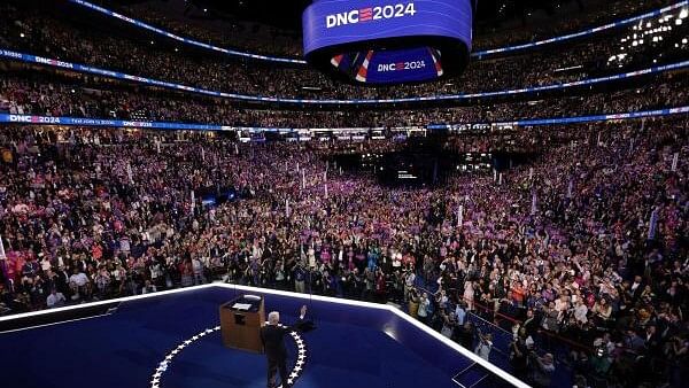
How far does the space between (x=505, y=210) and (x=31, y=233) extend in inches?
699

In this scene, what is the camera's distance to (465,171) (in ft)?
118

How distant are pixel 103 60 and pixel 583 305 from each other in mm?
28943

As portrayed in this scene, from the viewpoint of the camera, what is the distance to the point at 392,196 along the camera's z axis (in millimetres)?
23359

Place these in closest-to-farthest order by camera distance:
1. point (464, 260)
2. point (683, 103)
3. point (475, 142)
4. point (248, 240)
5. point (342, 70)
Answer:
point (342, 70) → point (464, 260) → point (248, 240) → point (683, 103) → point (475, 142)

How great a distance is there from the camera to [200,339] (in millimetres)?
7242

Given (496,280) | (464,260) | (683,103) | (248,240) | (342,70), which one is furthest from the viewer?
(683,103)

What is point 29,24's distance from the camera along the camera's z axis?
21516 millimetres

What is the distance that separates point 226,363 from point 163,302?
3.75m

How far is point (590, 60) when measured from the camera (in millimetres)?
33281

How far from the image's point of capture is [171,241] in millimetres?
13383

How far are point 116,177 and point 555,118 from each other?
33661mm

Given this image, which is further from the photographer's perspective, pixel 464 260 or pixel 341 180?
pixel 341 180

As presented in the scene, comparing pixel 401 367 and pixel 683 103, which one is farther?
pixel 683 103

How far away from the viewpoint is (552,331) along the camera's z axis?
311 inches

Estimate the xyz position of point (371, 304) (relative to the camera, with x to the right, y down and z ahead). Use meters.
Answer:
(0.61, 2.50, 8.67)

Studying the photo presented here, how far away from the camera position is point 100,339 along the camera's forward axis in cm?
728

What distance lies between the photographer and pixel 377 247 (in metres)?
12.6

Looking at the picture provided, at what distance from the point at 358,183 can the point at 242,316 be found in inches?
1010

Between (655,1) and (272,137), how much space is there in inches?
1293

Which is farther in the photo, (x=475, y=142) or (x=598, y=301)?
(x=475, y=142)

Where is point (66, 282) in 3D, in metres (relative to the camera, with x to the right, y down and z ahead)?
(-7.51, 2.40, 10.36)

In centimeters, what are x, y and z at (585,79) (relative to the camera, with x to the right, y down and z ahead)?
(2039, -968, 3256)
